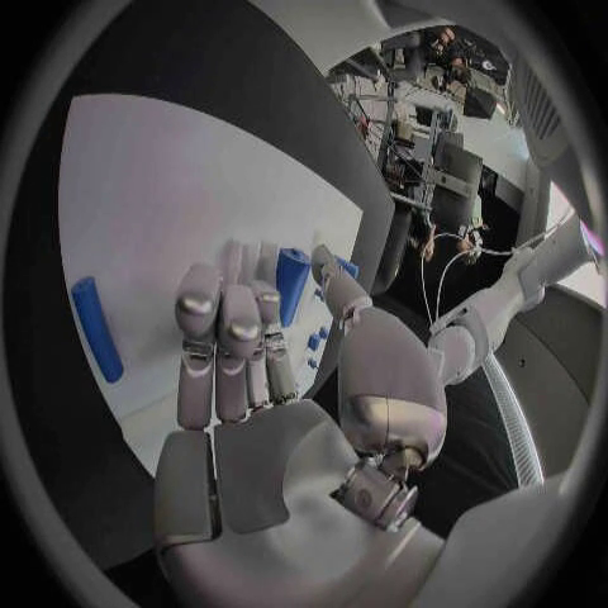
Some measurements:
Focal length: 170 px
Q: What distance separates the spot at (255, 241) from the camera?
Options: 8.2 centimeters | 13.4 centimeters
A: 13.4 centimeters
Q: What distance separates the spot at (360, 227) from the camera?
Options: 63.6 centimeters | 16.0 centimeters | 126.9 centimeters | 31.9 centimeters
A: 31.9 centimeters
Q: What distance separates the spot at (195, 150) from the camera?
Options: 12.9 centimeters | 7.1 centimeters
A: 7.1 centimeters
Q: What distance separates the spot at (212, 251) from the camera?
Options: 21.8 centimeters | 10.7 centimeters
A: 10.7 centimeters
